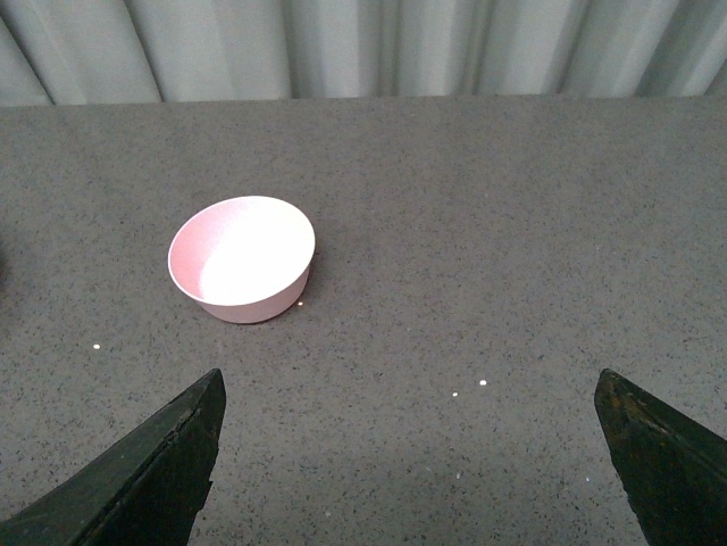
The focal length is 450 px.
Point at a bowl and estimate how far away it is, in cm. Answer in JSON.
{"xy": [241, 256], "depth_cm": 42.7}
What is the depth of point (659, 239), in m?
0.445
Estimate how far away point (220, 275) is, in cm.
41.1
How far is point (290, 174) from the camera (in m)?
0.508
